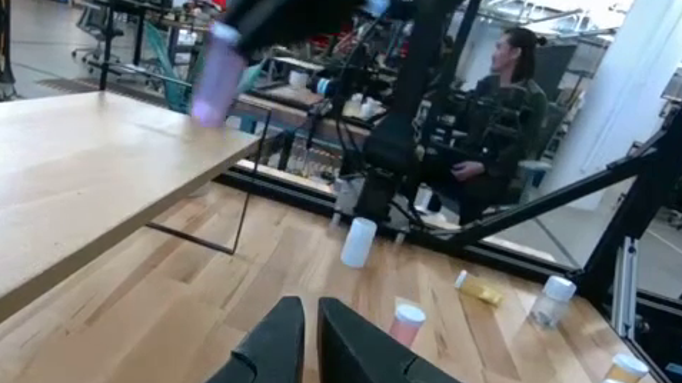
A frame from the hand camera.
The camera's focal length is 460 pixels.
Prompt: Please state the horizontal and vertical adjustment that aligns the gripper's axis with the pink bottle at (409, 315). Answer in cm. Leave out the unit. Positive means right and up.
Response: 10.7, -14.6

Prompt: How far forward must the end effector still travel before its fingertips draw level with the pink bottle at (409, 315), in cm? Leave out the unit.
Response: 26.4

